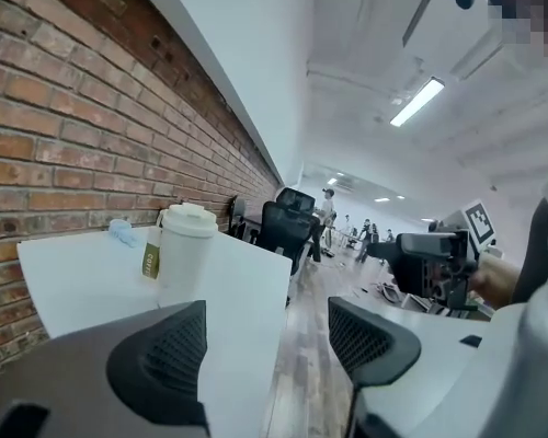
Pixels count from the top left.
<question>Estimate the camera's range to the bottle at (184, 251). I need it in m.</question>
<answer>I'd estimate 0.22m.</answer>
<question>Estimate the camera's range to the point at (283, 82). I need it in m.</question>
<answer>I'd estimate 1.09m.</answer>
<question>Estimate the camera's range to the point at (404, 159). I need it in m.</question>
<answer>I'd estimate 2.86m.</answer>
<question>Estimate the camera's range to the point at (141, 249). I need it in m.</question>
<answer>I'd estimate 0.40m.</answer>
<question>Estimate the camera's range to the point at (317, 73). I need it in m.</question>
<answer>I'd estimate 1.71m.</answer>
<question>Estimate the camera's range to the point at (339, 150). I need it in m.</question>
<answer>I'd estimate 3.16m.</answer>
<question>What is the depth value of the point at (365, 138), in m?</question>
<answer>About 2.98m from the camera.</answer>
